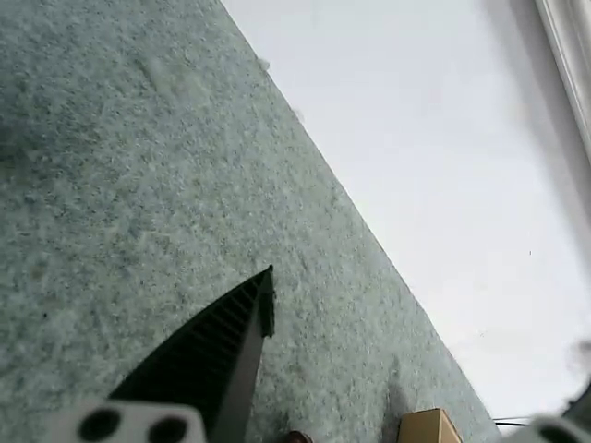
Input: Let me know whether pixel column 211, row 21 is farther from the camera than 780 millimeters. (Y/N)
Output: N
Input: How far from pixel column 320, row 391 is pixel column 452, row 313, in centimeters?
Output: 33 centimeters
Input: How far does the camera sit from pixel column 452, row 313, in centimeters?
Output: 57 centimeters
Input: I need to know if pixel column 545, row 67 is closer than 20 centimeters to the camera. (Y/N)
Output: N
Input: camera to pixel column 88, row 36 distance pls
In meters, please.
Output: 0.24 meters
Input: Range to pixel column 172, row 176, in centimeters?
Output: 26 centimeters
